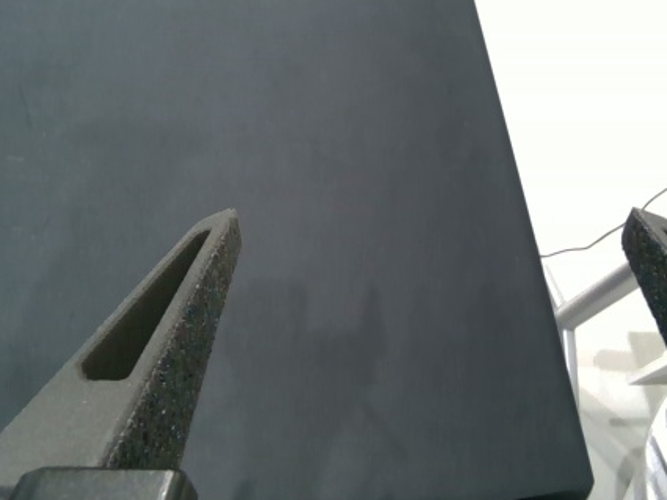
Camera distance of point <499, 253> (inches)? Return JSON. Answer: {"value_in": 19.0}
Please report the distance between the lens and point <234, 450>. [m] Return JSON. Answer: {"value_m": 0.370}
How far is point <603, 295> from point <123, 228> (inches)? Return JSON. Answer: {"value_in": 33.0}
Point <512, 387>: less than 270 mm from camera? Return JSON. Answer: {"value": false}
